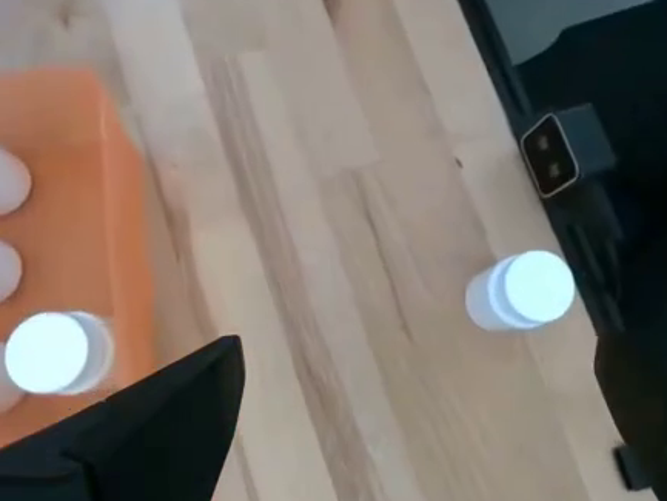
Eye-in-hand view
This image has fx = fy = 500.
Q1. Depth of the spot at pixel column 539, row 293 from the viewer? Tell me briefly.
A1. Looks like 23.6 centimeters.

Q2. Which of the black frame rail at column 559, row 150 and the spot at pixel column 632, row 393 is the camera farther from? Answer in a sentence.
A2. The black frame rail at column 559, row 150 sits farther back.

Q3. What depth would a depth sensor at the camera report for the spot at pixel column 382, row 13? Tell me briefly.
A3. 34.4 centimeters, roughly.

